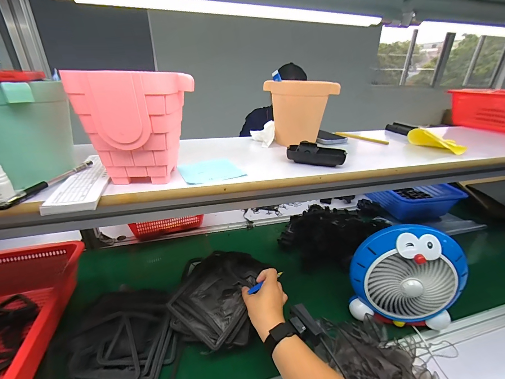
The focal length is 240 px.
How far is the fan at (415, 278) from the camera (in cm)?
56.8
